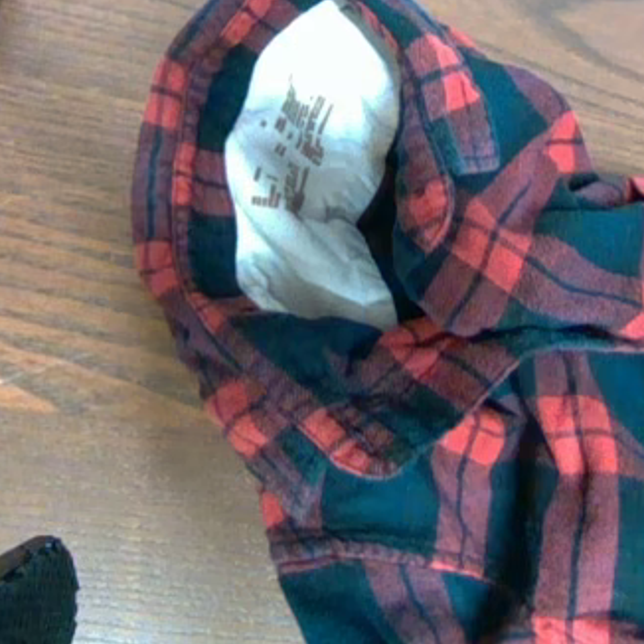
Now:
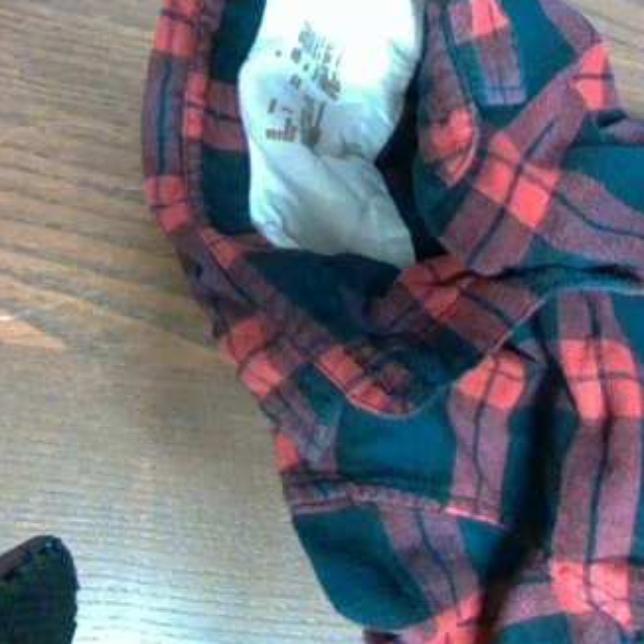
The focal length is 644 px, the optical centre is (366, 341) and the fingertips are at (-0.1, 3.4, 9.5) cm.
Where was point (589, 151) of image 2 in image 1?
[561, 215]
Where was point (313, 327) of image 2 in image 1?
[297, 391]
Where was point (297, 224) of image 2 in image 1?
[282, 286]
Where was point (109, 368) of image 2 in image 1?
[98, 429]
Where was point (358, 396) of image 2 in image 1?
[341, 457]
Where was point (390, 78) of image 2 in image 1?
[371, 143]
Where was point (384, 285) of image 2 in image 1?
[366, 347]
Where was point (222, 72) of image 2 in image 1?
[209, 141]
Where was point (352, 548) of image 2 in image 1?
[338, 606]
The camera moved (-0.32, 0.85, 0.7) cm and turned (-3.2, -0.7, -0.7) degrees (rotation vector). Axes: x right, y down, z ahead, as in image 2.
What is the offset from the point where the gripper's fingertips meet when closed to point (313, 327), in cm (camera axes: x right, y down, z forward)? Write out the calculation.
In image 1: (297, 391)
Lens distortion: small
With the camera's turn undone = (297, 391) rotated by (3.2, 0.7, 0.7) degrees = (305, 354)
Parallax in y = 354 - 327 = 27 px
Pixels from centre = 354 - 341 = 13 px
Depth = (focal length * move down - pixels from centre * move ahead) / parallax = (644 * 0.85 - 13 * 0.7) / 27 = (547.4 - 9.1) / 27 = 538.3 / 27 = 19.9 cm
Right of the camera = (x - centre x) * depth / focal length = (313 - 366) * 19.9 / 644 = -1.6 cm
Down from the camera = (y - centre y) * depth / focal length = (327 - 341) * 19.9 / 644 = -0.4 cm
Offset = (right, down, depth) - fingertips = (-1.6, -0.4, 19.9) - (-0.1, 3.4, 9.5) = (-1.5, -3.8, 10.4) cm
Between the fingers? no
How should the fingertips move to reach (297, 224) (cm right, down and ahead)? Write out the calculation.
In image 1: (282, 286)
Lens distortion: small
With the camera's turn undone = (282, 286) rotated by (3.2, 0.7, 0.7) degrees = (290, 249)
Parallax in y = 249 - 224 = 25 px
Pixels from centre = 249 - 341 = -92 px
Depth = (focal length * move down - pixels from centre * move ahead) / parallax = (644 * 0.85 - (-92) * 0.7) / 25 = (547.4 - (-64.4)) / 25 = 611.8 / 25 = 24.5 cm
Right of the camera = (x - centre x) * depth / focal length = (297 - 366) * 24.5 / 644 = -2.6 cm
Down from the camera = (y - centre y) * depth / focal length = (224 - 341) * 24.5 / 644 = -4.5 cm
Offset = (right, down, depth) - fingertips = (-2.6, -4.5, 24.5) - (-0.1, 3.4, 9.5) = (-2.5, -7.9, 15.0) cm
Between the fingers? no
